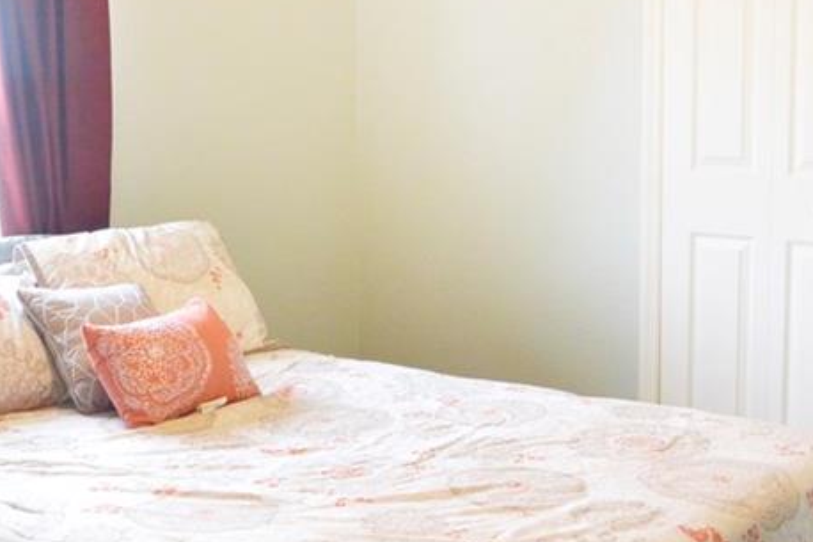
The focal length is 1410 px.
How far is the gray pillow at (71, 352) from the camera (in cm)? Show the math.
Opposite edges: (25, 313), (153, 313)
Actual span ≈ 31.3 cm
Span in the image = 153 − 25 = 128 px
Depth = focal length × actual span ÷ span in the image = 1410 × 31.3 ÷ 128 = 344.8 cm
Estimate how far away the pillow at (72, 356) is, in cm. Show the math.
Opposite edges: (26, 314), (154, 314)
Actual span ≈ 31.3 cm
Span in the image = 154 − 26 = 128 px
Depth = focal length × actual span ÷ span in the image = 1410 × 31.3 ÷ 128 = 344.8 cm
